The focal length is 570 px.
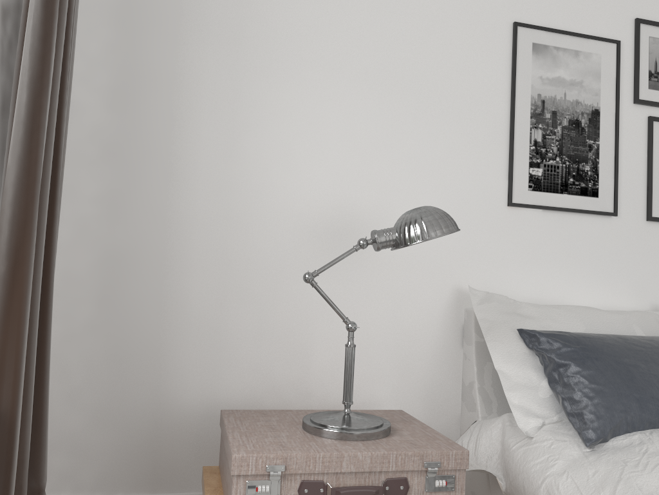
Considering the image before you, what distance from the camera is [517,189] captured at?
2452 millimetres

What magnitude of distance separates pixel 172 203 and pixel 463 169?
1193 millimetres

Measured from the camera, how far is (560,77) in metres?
2.53

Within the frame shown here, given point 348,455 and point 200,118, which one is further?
point 200,118

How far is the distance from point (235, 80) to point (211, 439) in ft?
4.43

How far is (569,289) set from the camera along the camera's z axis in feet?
8.19

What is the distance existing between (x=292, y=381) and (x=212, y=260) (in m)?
0.55

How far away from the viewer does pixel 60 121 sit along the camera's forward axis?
1557 millimetres

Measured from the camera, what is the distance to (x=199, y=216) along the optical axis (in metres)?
2.13

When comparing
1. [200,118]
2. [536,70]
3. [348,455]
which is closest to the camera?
[348,455]

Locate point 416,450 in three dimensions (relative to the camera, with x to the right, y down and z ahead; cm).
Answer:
(23, 55, 154)

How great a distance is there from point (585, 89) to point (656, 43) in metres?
0.47

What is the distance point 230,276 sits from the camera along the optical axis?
2.15 meters

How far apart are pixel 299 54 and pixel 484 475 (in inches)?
69.2

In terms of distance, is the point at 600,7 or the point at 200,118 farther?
the point at 600,7

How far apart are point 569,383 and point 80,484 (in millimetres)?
1692

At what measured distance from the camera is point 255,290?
2167 mm

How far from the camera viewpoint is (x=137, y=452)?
2.03m

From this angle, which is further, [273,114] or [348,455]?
[273,114]

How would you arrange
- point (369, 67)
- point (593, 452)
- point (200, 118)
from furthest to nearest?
1. point (369, 67)
2. point (200, 118)
3. point (593, 452)

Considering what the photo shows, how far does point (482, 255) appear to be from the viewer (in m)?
2.40

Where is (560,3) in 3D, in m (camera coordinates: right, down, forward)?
(1.04, -1.10, 2.57)

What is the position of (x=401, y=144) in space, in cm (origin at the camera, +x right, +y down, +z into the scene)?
(29, -42, 234)
